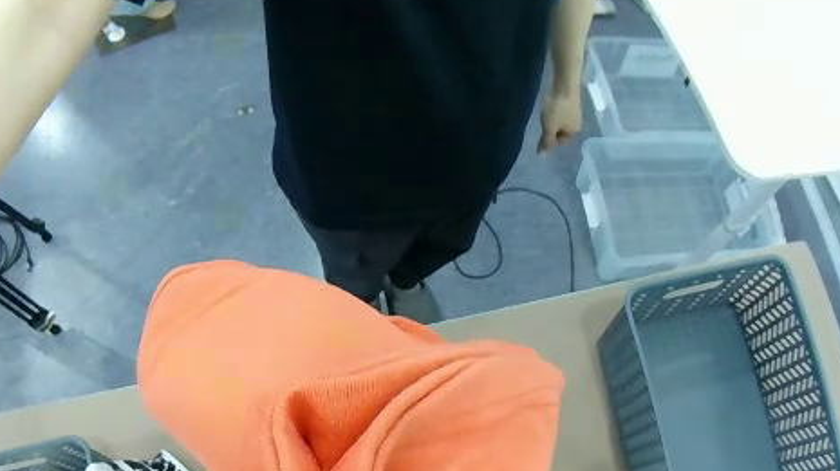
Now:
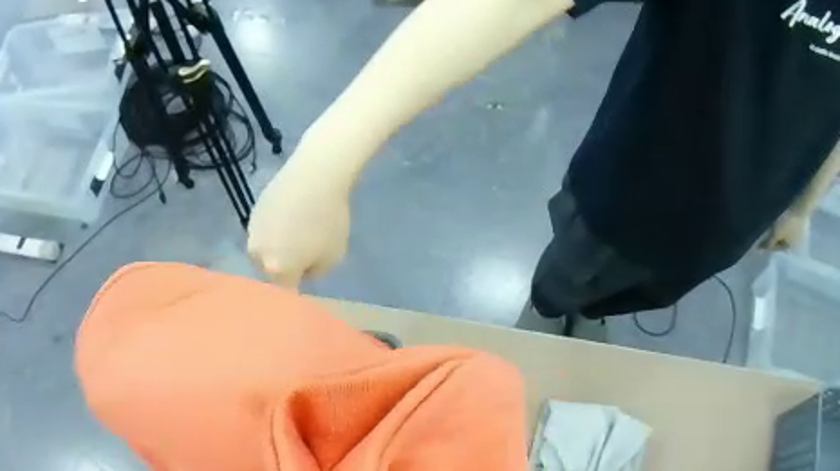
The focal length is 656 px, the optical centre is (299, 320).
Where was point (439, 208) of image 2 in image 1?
[220, 234]
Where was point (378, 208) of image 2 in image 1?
[160, 258]
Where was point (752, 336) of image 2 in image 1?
[593, 236]
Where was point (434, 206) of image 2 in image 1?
[214, 235]
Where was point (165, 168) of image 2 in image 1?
out of view
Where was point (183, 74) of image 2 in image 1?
out of view
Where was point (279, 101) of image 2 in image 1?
[37, 188]
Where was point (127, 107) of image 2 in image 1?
out of view
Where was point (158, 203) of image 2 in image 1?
out of view
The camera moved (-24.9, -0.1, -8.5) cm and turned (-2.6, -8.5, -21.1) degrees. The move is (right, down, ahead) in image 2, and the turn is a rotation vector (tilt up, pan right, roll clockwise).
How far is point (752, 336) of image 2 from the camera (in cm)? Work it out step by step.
Same point in image 1: (593, 236)
Lens distortion: too large to triangulate
Depth: about 156.7 cm
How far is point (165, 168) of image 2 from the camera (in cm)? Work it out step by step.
Same point in image 1: out of view, so can't triangulate
Depth: about 202.1 cm
